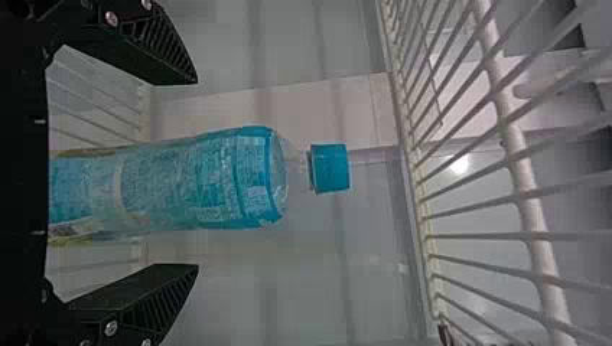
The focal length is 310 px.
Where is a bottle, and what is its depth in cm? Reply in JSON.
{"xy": [215, 180], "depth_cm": 17.6}
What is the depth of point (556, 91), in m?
0.109
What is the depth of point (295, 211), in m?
0.334
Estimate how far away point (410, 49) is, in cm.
27.3
